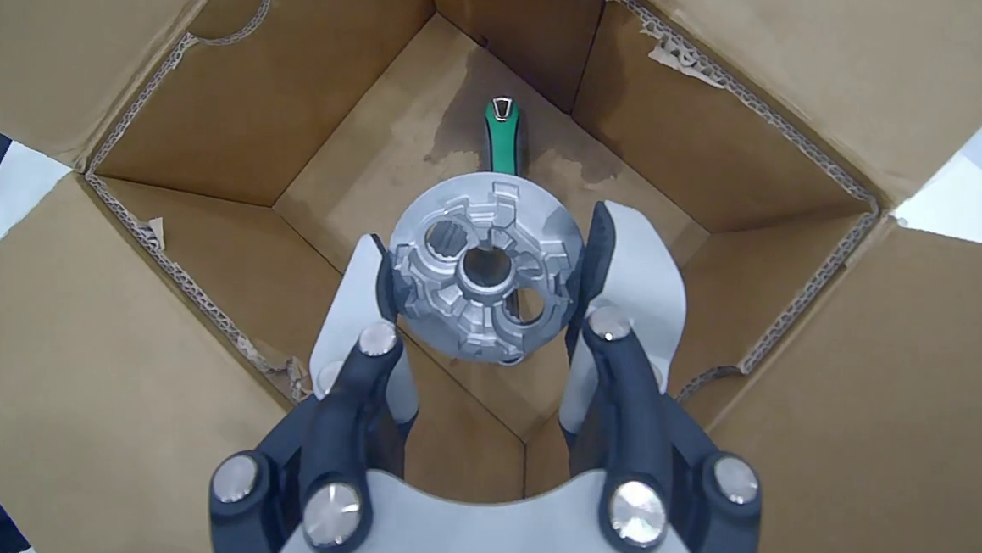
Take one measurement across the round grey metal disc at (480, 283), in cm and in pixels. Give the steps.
True size ≈ 5.6 cm
Endpoints: (470, 359), (496, 174)
Size in the image = √((496 − 470)² + (359 − 174)²) = 187 px
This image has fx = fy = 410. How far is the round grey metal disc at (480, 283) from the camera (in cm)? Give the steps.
Depth = focal length × true size / size in the image = 410 × 5.6 / 187 = 12.3 cm
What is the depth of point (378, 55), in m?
0.32
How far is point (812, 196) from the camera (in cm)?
17.6
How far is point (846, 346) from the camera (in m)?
0.14
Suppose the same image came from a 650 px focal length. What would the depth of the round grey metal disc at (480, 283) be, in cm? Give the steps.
Depth = focal length × true size / size in the image = 650 × 5.6 / 187 = 19.5 cm
